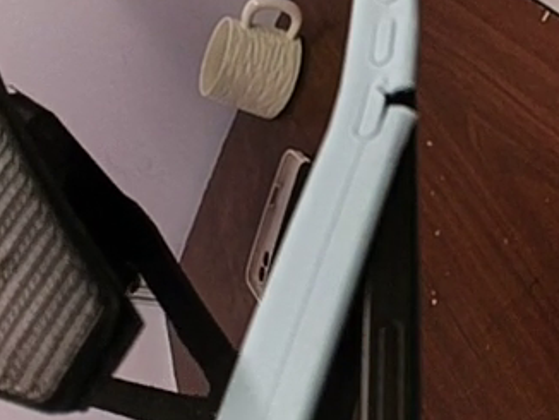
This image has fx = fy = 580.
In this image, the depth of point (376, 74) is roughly 8.8 cm.
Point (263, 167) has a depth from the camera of 65.2 cm.
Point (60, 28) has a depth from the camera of 70.7 cm.
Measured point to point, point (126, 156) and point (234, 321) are 33.6 cm apart.
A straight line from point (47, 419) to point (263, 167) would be 47.8 cm long.
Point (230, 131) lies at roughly 78.3 cm from the camera.
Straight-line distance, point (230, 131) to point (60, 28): 27.2 cm.
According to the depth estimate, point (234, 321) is 66.0 cm from the camera.
